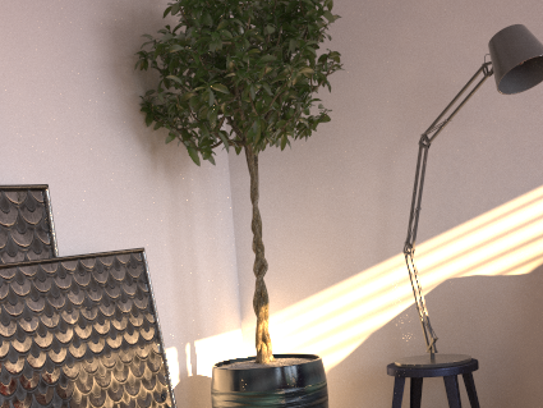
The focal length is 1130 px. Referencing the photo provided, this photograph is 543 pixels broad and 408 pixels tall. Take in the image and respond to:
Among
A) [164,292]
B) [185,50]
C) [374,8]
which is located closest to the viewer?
[185,50]

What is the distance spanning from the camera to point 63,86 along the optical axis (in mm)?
3827

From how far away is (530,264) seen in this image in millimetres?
4436

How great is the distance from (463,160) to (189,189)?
41.7 inches

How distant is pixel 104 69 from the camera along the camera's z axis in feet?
13.4

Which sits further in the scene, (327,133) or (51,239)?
(327,133)

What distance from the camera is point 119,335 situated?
11.9 feet

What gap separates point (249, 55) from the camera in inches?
161

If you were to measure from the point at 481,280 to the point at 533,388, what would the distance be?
457 mm

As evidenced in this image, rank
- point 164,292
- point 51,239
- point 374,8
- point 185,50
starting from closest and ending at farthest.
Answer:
point 51,239
point 185,50
point 164,292
point 374,8

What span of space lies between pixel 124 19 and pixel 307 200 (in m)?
1.10

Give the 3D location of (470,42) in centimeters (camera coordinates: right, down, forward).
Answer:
(74, -59, 452)

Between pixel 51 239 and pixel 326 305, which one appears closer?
pixel 51 239

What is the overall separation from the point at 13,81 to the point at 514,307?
2099 millimetres

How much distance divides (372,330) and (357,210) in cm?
49

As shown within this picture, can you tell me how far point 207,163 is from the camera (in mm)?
4756

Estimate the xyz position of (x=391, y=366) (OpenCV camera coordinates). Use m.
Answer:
(0.45, 0.61, 4.30)

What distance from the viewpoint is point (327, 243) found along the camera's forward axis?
476 cm

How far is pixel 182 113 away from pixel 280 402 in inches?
42.7

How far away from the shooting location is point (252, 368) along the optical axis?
4070 mm

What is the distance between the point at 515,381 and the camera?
4.46 m

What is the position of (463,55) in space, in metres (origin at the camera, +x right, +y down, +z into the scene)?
(0.71, -0.55, 4.53)

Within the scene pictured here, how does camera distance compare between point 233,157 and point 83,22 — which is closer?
point 83,22
